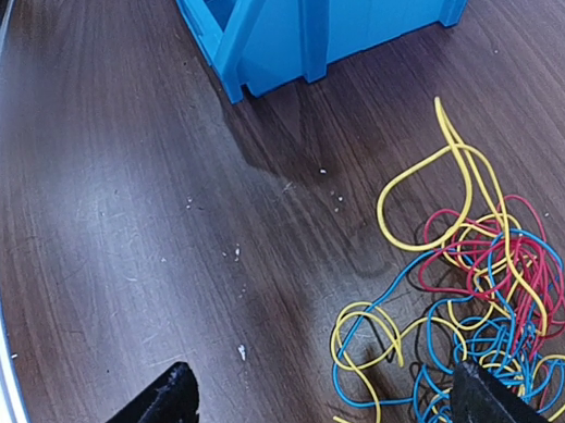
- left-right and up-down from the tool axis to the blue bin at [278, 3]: 0.025 meters to the left, then 0.106 meters up.
